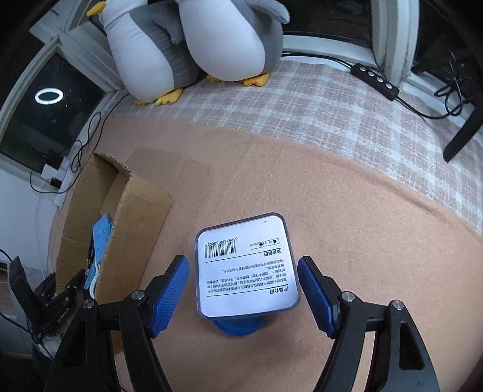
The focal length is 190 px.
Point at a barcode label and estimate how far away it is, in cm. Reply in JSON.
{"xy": [220, 248], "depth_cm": 12.7}
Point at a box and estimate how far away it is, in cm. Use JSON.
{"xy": [120, 217], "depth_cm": 13.1}
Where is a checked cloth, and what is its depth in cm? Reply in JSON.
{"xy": [332, 105], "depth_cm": 16.3}
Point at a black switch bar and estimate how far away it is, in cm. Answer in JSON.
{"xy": [374, 78], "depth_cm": 14.0}
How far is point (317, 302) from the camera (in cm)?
7.7
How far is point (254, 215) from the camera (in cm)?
15.9
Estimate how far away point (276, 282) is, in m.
0.107
